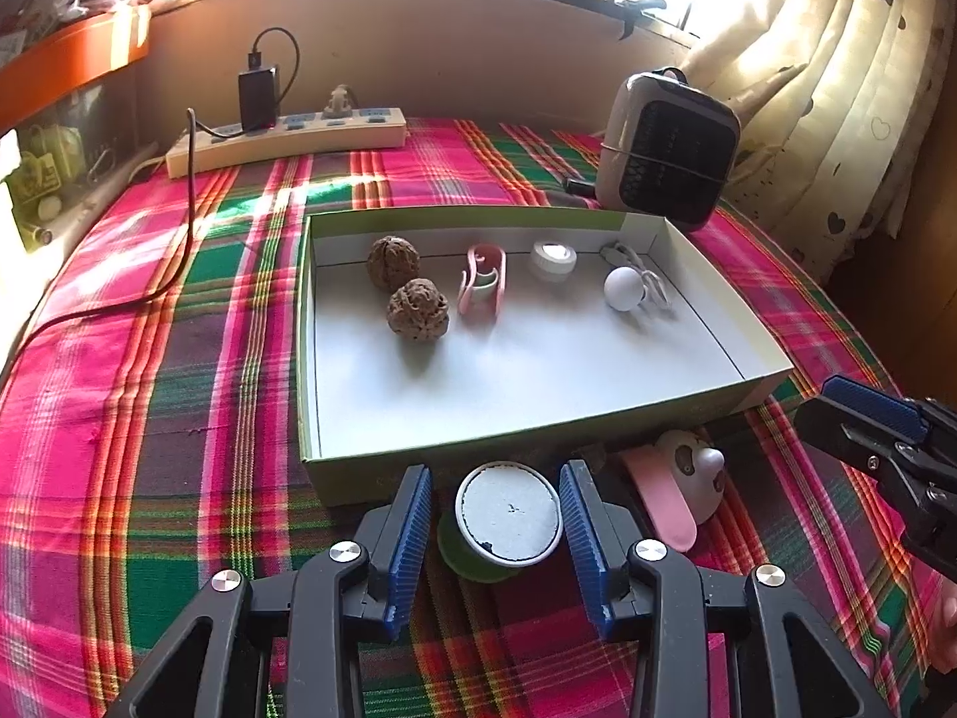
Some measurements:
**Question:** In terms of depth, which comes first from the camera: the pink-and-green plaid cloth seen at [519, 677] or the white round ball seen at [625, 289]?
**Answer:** the pink-and-green plaid cloth

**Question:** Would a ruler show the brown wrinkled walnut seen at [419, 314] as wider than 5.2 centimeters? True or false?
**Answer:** false

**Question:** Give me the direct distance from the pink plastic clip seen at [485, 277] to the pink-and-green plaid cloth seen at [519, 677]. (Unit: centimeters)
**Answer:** 18.5 centimeters

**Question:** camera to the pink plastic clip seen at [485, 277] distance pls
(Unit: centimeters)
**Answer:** 21.4 centimeters

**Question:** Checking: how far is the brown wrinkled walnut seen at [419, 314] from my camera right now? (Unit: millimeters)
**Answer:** 173 millimeters

